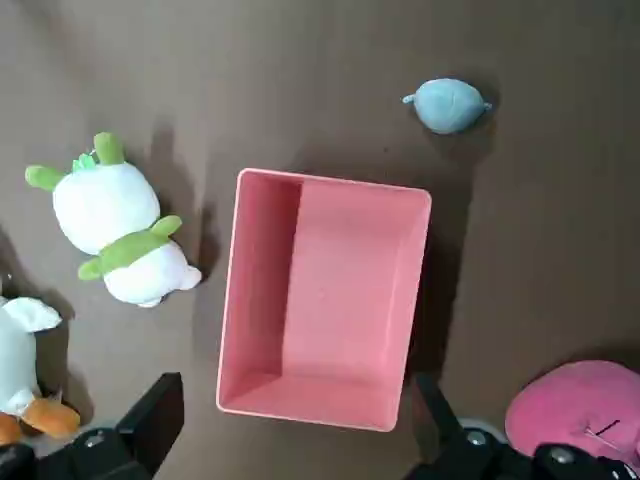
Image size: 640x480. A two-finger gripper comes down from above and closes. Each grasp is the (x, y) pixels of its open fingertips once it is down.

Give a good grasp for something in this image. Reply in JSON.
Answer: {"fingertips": [[426, 79], [468, 130]]}

